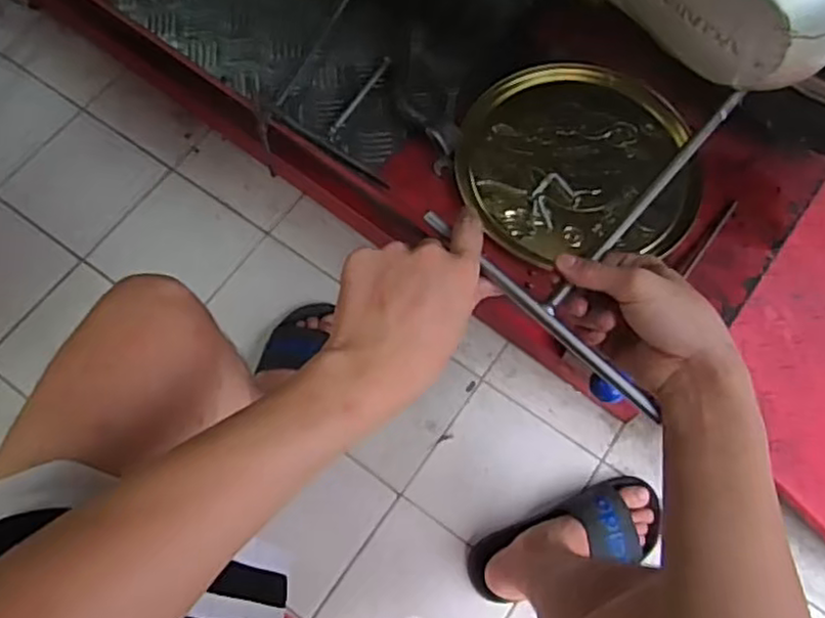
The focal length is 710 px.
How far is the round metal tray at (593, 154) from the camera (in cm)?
76.2
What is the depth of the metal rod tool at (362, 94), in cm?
78.3
